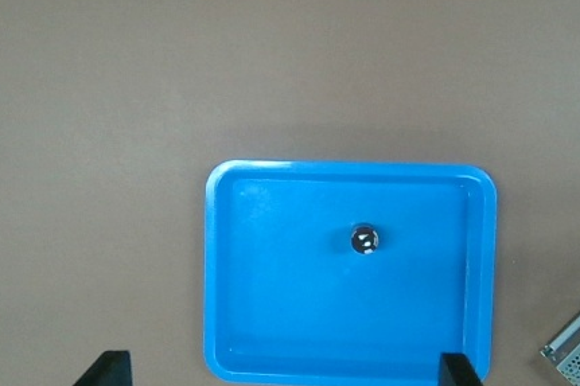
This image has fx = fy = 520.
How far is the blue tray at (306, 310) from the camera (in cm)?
60.4
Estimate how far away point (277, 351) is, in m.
0.639
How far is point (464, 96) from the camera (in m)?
0.617
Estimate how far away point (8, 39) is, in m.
0.643
